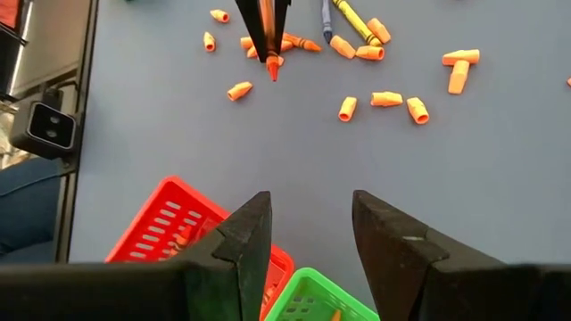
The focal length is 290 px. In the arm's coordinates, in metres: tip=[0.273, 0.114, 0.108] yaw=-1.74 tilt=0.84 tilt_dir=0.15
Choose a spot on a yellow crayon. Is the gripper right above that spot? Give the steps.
Yellow crayon: at (359, 29)
Spot straight below the gripper: (351, 248)
Error right in the image ≈ 0.026 m
Error up in the image ≈ 0.193 m
Image right, in the arm's axes = (cos(yaw), sin(yaw)) = (cos(-1.74), sin(-1.74)) = (-0.168, -0.986)
Image up, in the arm's axes = (-sin(yaw), cos(yaw)) = (0.986, -0.168)
Move = error right × image right + error up × image up = 0.026 × (-0.168, -0.986) + 0.193 × (0.986, -0.168) = (0.186, -0.058) m
Target = tip + move = (0.273, 0.114) + (0.186, -0.058) = (0.459, 0.056) m
Distance to move = √(0.186² + (-0.058)²) = 0.195 m
Lined up (within 0.02 m)? 0.195 ≥ 0.02, so no
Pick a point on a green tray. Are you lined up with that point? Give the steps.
Green tray: at (312, 298)
Spot straight below the gripper: (351, 248)
Error right in the image ≈ -0.023 m
Error up in the image ≈ -0.032 m
Image right, in the arm's axes = (cos(yaw), sin(yaw)) = (cos(-1.74), sin(-1.74)) = (-0.168, -0.986)
Image up, in the arm's axes = (-sin(yaw), cos(yaw)) = (0.986, -0.168)
Move = error right × image right + error up × image up = -0.023 × (-0.168, -0.986) + (-0.032) × (0.986, -0.168) = (-0.028, 0.028) m
Target = tip + move = (0.273, 0.114) + (-0.028, 0.028) = (0.245, 0.142) m
Distance to move = √((-0.028)² + 0.028²) = 0.040 m
Lined up (within 0.02 m)? 0.040 ≥ 0.02, so no
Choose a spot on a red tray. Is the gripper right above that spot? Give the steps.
Red tray: at (177, 208)
Spot straight below the gripper: (351, 248)
Error right in the image ≈ -0.124 m
Error up in the image ≈ 0.030 m
Image right, in the arm's axes = (cos(yaw), sin(yaw)) = (cos(-1.74), sin(-1.74)) = (-0.168, -0.986)
Image up, in the arm's axes = (-sin(yaw), cos(yaw)) = (0.986, -0.168)
Move = error right × image right + error up × image up = -0.124 × (-0.168, -0.986) + 0.030 × (0.986, -0.168) = (0.050, 0.117) m
Target = tip + move = (0.273, 0.114) + (0.050, 0.117) = (0.323, 0.231) m
Distance to move = √(0.050² + 0.117²) = 0.127 m
Lined up (within 0.02 m)? 0.127 ≥ 0.02, so no
